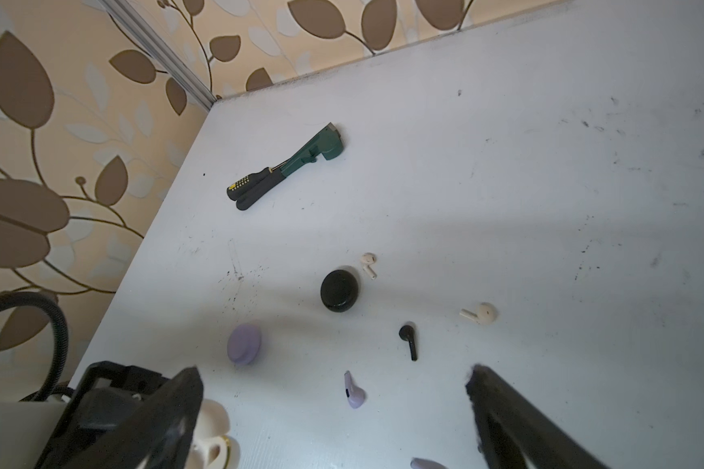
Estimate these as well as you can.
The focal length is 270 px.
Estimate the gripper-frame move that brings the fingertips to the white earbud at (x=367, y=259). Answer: Right: 4.5 cm, down: 10.3 cm and forward: 23.1 cm.
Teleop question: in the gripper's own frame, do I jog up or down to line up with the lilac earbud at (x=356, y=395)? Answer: Down.
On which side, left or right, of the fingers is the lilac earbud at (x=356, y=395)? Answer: Right.
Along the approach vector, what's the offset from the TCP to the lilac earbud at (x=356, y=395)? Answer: 11.8 cm.
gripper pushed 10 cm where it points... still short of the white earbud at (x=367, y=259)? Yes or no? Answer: Yes.
